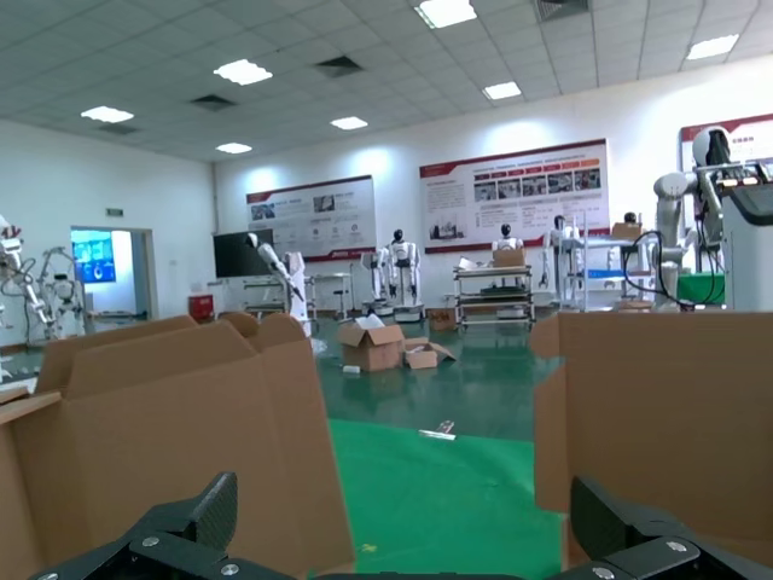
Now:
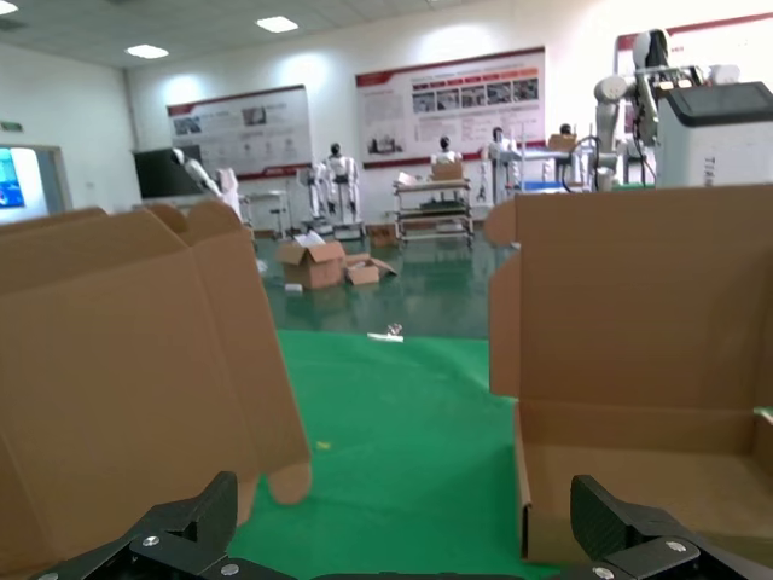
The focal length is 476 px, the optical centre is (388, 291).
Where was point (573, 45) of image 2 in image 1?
[633, 137]
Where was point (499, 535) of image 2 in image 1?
out of view
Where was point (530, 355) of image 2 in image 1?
[579, 471]
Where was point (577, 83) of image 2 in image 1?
[641, 173]
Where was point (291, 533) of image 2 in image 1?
out of view
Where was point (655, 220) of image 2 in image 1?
[702, 342]
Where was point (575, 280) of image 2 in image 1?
[623, 397]
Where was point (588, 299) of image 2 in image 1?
[637, 416]
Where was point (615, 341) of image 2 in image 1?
[668, 462]
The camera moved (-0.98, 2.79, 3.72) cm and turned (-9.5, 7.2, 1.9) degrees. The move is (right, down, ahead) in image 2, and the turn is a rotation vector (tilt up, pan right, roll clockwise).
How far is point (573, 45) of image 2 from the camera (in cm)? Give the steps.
In image 1: (633, 137)
Lens distortion: small
Corrected for the turn = (633, 137) rotated by (9.5, -7.2, -1.9) degrees = (569, 48)
Parallax in x = 569 - 573 = -4 px, too small to triangulate
Depth: about 503.7 cm
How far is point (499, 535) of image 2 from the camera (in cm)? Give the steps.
In image 1: out of view, so can't triangulate
Depth: about 38.5 cm
